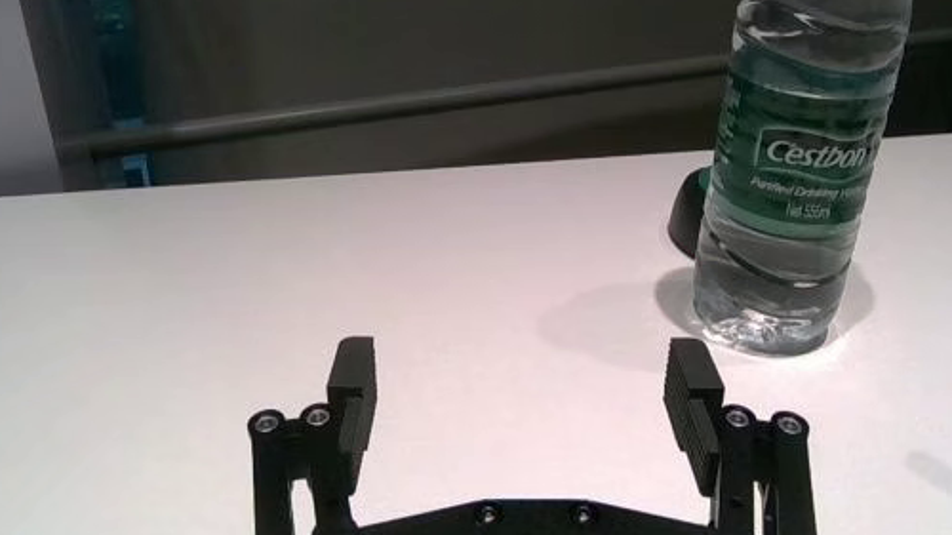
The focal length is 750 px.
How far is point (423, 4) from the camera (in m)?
0.91
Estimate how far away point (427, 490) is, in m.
0.26
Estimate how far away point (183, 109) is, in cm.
87.3
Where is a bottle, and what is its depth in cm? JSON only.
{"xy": [825, 6], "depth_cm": 26.9}
